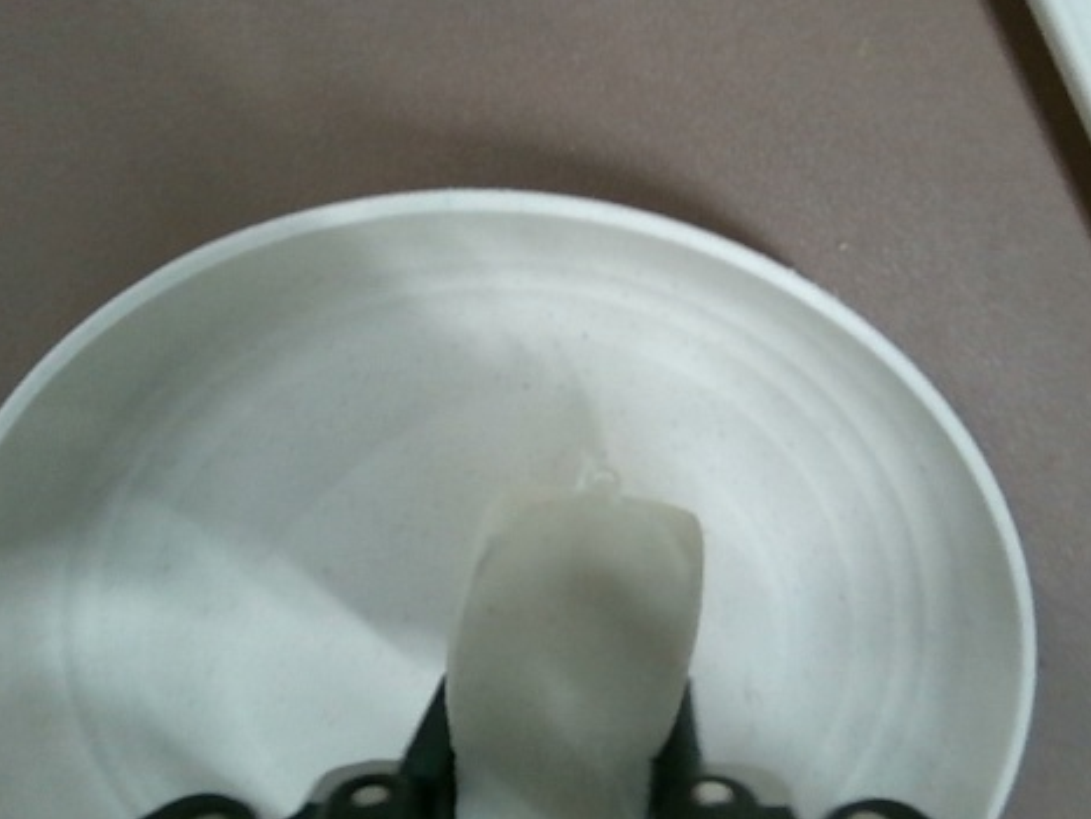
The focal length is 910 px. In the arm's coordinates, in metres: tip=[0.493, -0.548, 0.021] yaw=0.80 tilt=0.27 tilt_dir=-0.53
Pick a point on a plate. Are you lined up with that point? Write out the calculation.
Plate: pixel (204, 548)
Spot straight below the gripper: (563, 762)
Error right in the picture: about -0.065 m
Error up in the picture: about 0.036 m
Picture right, in the arm's axes = (cos(yaw), sin(yaw)) = (cos(0.80), sin(0.80)) = (0.697, 0.717)
Picture up, in the arm's axes = (-sin(yaw), cos(yaw)) = (-0.717, 0.697)
Move = error right * picture right + error up * picture up = -0.065 * (0.697, 0.717) + 0.036 * (-0.717, 0.697) = (-0.071, -0.022) m
New position = tip + move = (0.493, -0.548) + (-0.071, -0.022) = (0.422, -0.570) m
Length of the move = sqrt((-0.071)^2 + (-0.022)^2) = 0.074 m
Lined up (within 0.02 m)? 0.074 >= 0.02, so no
